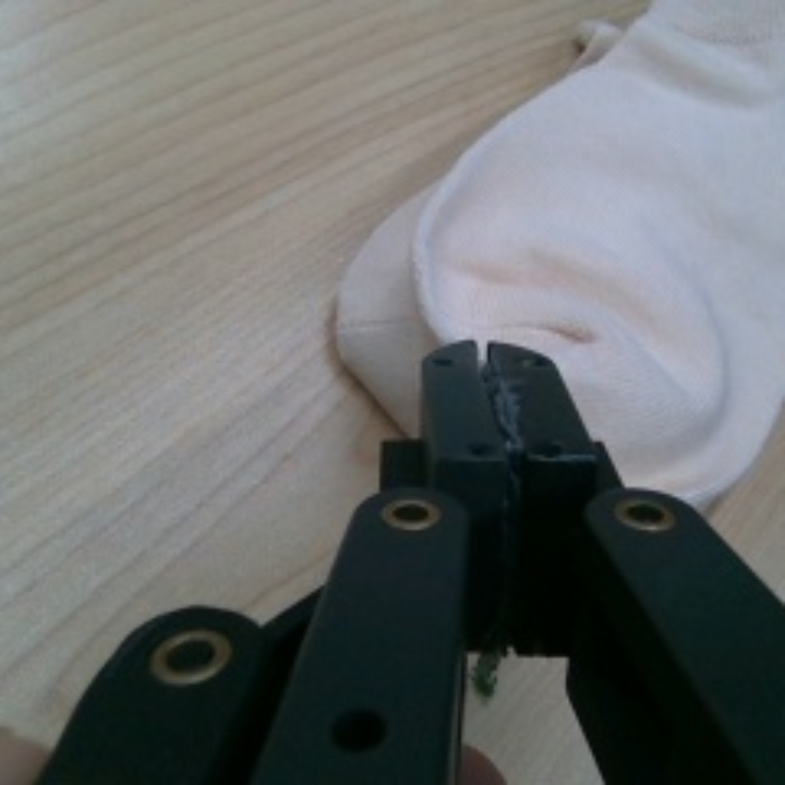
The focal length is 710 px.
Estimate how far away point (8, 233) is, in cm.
12.6
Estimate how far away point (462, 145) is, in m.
0.170
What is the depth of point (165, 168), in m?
0.142
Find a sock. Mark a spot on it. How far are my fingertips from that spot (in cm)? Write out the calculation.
Where the fingertips would meet: at (475, 405), depth ≈ 11.2 cm
Sock: at (649, 230), depth ≈ 14.1 cm
Ahead = object depth − fingertip depth = 14.1 − 11.2 = 2.9 cm
Right of the fingertips ≈ 3.7 cm
Down from the fingertips ≈ -3.4 cm
Distance = √(ahead² + right² + down²) = √(2.9² + 3.7² + (-3.4)²) = 5.8 cm
